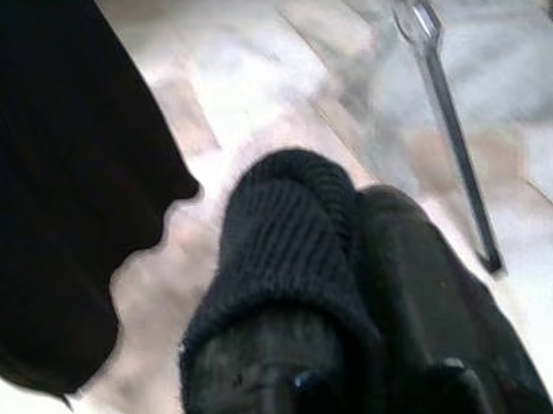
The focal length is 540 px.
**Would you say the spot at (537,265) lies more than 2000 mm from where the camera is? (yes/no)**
No.

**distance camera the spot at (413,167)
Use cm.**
95.5 cm or so.

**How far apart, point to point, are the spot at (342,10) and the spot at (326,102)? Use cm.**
roughly 29.2 cm

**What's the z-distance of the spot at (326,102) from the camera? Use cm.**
108.6 cm, roughly.

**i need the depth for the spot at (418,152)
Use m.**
The spot at (418,152) sits about 0.972 m away.

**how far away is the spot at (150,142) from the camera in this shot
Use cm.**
Roughly 69.9 cm.

